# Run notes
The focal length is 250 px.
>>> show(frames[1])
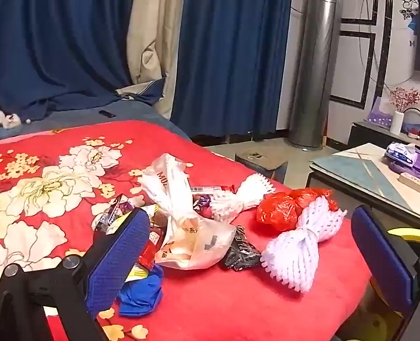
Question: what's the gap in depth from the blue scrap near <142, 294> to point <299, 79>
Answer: It's 2.08 m deeper.

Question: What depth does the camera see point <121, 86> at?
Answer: Maybe 1.58 m.

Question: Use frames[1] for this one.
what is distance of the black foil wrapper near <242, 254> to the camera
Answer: About 0.26 m.

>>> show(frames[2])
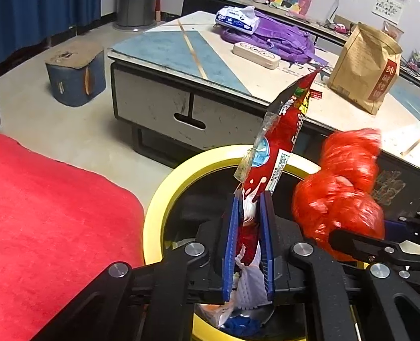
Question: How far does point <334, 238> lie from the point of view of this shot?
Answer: I'd estimate 0.16 m.

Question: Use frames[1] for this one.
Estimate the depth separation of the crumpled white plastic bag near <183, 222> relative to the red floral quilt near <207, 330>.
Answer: 0.06 m farther.

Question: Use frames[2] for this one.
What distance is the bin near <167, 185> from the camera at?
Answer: It's roughly 0.28 m from the lens.

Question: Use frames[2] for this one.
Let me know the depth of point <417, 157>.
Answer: Its depth is about 0.53 m.

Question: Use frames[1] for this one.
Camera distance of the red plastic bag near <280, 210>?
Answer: About 0.30 m.

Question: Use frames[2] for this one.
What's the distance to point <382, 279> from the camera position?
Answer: I'd say 0.06 m.

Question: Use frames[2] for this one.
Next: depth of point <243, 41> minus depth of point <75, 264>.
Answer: Point <243, 41> is 0.64 m farther back.

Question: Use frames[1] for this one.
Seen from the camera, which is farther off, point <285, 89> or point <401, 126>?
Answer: My answer is point <285, 89>.

